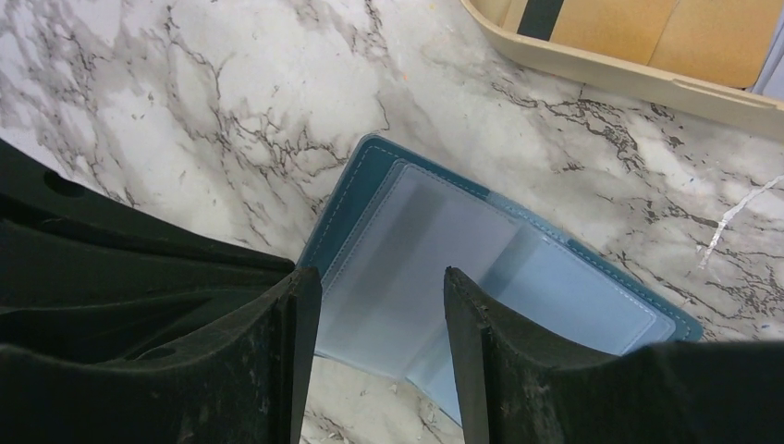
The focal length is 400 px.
To bring the tan tray near (739, 108) to the middle of the view, should the image content be dragged left or right?
[A] right [B] left
[B] left

With x growing to the right, is centre_x minus the tan tray near (739, 108)'s x less than zero?
[A] yes [B] no
[A] yes

